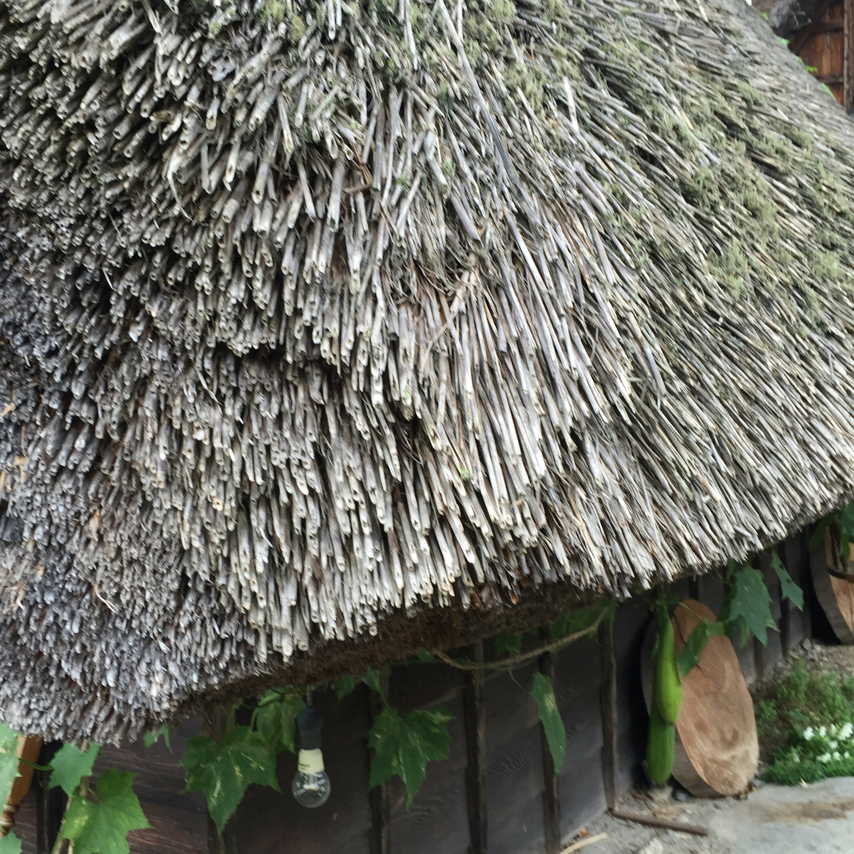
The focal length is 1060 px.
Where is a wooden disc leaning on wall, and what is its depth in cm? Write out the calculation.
Position in the image: (713, 714)
Endpoints: (699, 601), (722, 794)
Size in the image = √((722 − 699)² + (794 − 601)²) = 194 px
Real size ≈ 52.6 cm
Distance = focal length × real size / size in the image = 1060 × 52.6 / 194 = 287.4 cm
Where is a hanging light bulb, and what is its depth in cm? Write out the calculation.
Position in the image: (310, 763)
Endpoints: (307, 706), (311, 809)
Size in the image = √((311 − 307)² + (809 − 706)²) = 103 px
Real size ≈ 15.8 cm
Distance = focal length × real size / size in the image = 1060 × 15.8 / 103 = 162.6 cm
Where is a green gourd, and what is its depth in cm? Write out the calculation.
Position in the image: (666, 674)
Endpoints: (664, 612), (669, 722)
Size in the image = √((669 − 664)² + (722 − 612)²) = 110 px
Real size ≈ 28.5 cm
Distance = focal length × real size / size in the image = 1060 × 28.5 / 110 = 274.6 cm
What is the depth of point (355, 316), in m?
1.162
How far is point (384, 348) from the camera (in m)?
1.156
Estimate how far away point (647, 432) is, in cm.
132.2
